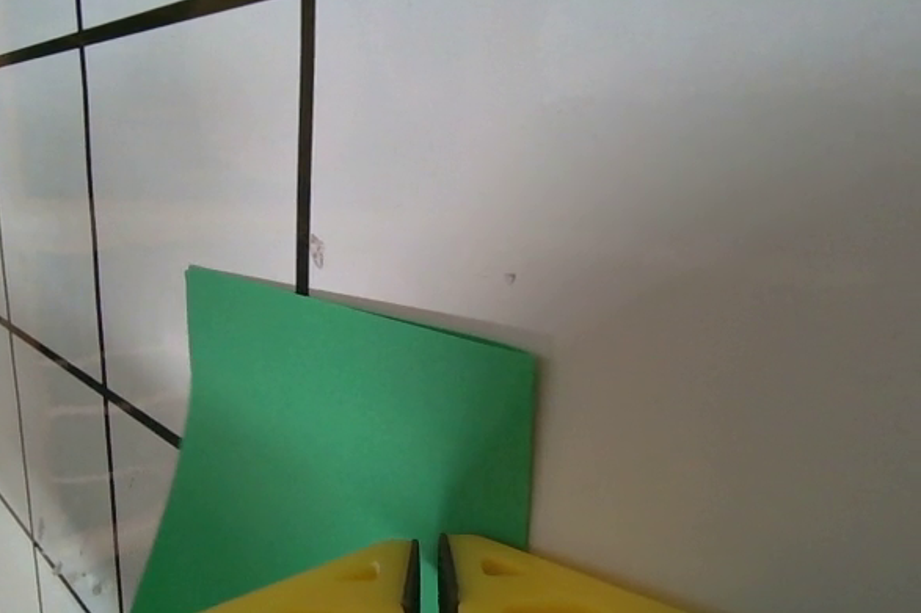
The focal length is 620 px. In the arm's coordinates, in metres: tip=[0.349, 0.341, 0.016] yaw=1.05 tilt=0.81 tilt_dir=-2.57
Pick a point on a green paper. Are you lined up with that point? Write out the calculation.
Green paper: at (341, 444)
Where the gripper would land if lowered straight down: (448, 560)
Gap right in the image ≈ -0.025 m
Gap up in the image ≈ 0.013 m
Image right, in the arm's axes = (cos(yaw), sin(yaw)) = (cos(1.05), sin(1.05)) = (0.498, 0.867)
Image up, in the arm's axes = (-sin(yaw), cos(yaw)) = (-0.867, 0.498)
Move = gap right × image right + gap up × image up = -0.025 × (0.498, 0.867) + 0.013 × (-0.867, 0.498) = (-0.024, -0.015) m
New position = tip + move = (0.349, 0.341) + (-0.024, -0.015) = (0.325, 0.326) m
Length of the move = √((-0.024)² + (-0.015)²) = 0.028 m
Lined up (within 0.02 m)? 0.028 ≥ 0.02, so no
